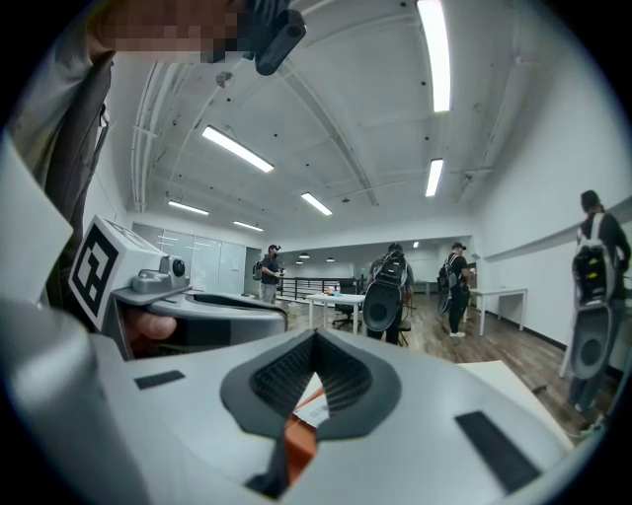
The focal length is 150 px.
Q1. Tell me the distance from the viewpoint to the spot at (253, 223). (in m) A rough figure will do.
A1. The depth is 5.85 m.

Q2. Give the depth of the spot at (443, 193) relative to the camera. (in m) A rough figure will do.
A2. Roughly 3.04 m.

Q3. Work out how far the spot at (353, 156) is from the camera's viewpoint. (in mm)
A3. Somewhere near 2468 mm.

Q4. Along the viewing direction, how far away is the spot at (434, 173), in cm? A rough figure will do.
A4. It's roughly 201 cm from the lens.

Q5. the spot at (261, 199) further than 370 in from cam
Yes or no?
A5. no

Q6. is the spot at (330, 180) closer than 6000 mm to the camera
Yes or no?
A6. yes

